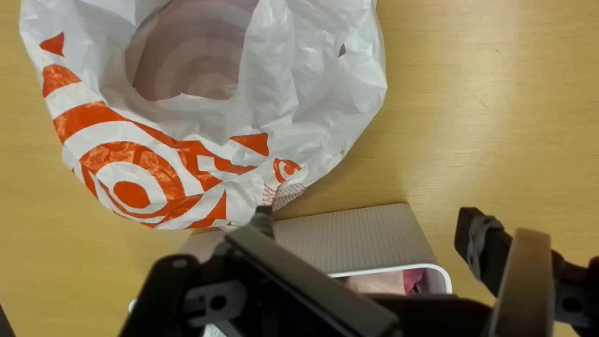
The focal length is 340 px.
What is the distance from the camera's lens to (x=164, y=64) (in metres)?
0.464

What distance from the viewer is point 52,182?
0.555 meters

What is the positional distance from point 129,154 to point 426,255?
1.113 ft

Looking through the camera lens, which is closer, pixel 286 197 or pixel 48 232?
pixel 286 197

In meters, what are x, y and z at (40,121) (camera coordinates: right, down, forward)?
(-0.391, -0.073, 0.517)

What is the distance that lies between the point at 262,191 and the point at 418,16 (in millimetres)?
286

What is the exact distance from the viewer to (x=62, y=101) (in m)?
0.361

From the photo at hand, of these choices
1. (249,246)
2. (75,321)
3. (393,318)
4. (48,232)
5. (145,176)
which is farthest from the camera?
(75,321)

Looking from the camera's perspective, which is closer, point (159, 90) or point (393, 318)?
point (393, 318)

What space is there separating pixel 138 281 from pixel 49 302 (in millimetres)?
207

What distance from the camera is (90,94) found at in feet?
1.166

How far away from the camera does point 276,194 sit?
458 millimetres

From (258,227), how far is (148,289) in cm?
4.8

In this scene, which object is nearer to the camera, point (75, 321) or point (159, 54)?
point (159, 54)

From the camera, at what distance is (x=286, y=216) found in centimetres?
54.0

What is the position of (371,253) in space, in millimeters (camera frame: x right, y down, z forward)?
(80, 94, 389)

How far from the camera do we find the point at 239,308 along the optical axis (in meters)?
0.114

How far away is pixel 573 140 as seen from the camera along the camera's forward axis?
1.458 ft

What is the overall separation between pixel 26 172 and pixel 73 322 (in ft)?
1.061

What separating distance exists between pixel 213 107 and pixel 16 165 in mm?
383

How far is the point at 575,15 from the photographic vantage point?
38.9cm

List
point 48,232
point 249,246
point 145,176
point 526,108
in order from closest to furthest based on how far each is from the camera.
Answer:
1. point 249,246
2. point 145,176
3. point 526,108
4. point 48,232

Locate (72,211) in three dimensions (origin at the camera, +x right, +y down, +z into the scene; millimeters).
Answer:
(-381, 69, 573)
